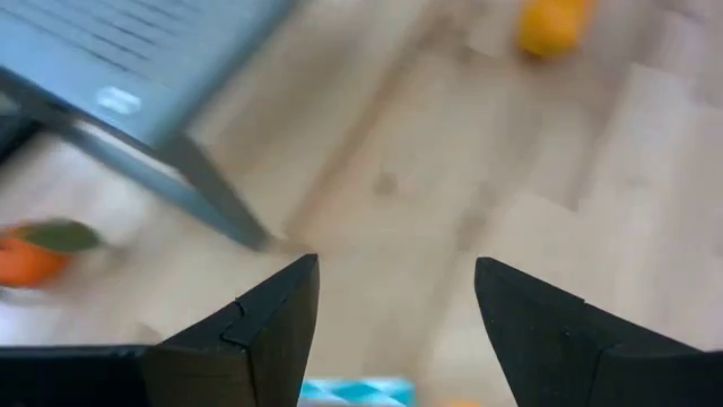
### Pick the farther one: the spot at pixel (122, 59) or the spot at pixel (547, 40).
The spot at pixel (547, 40)

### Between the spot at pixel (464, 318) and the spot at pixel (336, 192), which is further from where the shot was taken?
The spot at pixel (336, 192)

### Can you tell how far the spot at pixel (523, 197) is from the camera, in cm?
25.9 centimetres

